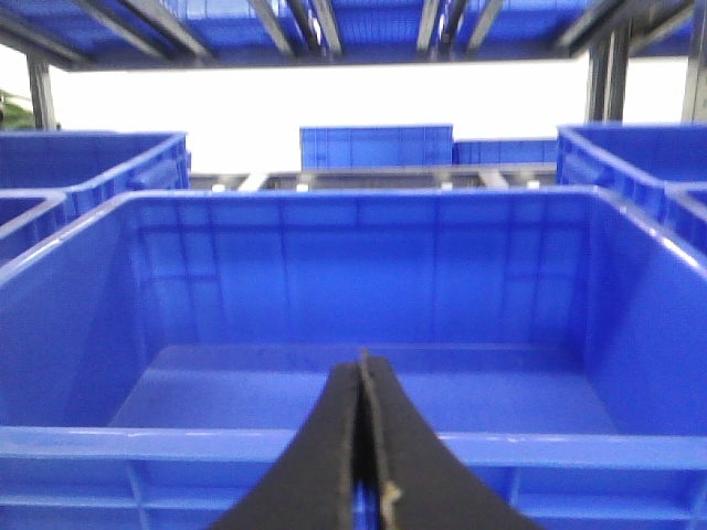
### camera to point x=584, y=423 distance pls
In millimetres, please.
Roughly 429mm from the viewpoint.

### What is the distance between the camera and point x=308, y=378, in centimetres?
Point x=308, y=378 sits about 49.2cm away.

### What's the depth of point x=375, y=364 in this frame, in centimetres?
That's 10.8cm.

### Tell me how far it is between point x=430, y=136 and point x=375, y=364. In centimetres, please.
They're about 145.0cm apart.

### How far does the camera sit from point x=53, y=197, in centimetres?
49.0cm.

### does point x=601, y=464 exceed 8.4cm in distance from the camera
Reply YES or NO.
YES

